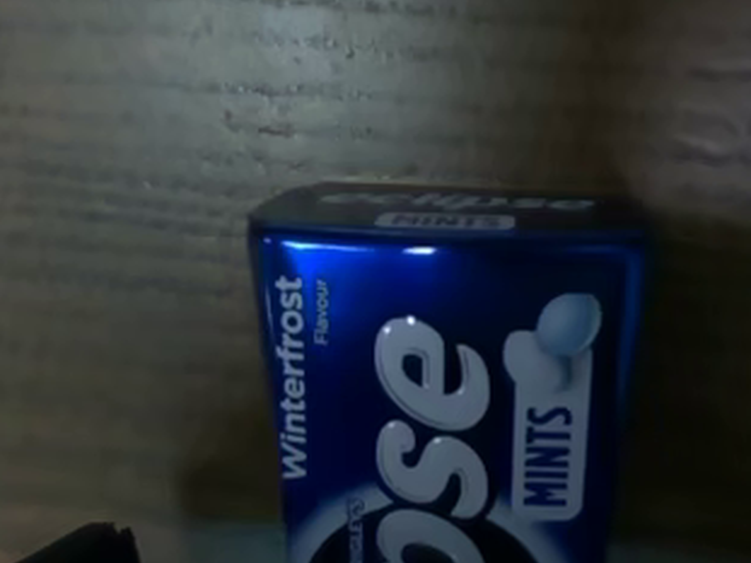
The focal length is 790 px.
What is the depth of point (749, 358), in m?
0.093
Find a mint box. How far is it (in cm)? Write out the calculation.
Position in the image: (440, 450)
Endpoints: (278, 450), (616, 450)
Size in pixels = 616 - 278 = 338 px
Real size ≈ 3.4 cm
Depth = focal length · real size / size in pixels = 790 · 3.4 / 338 = 7.9 cm
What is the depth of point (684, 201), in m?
0.088
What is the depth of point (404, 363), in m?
0.076
